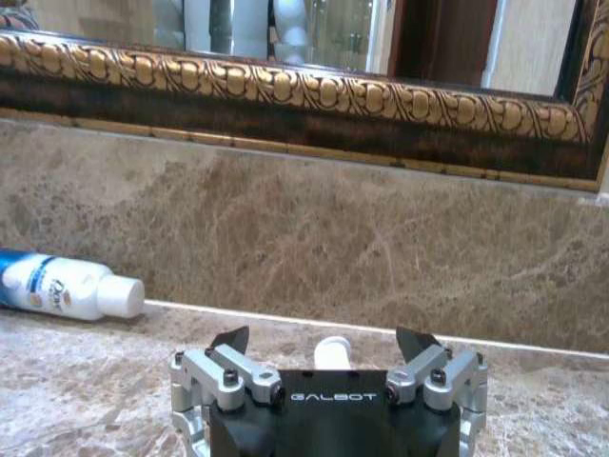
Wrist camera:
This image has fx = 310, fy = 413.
Query: Is there a white mini tube in view?
Result: yes
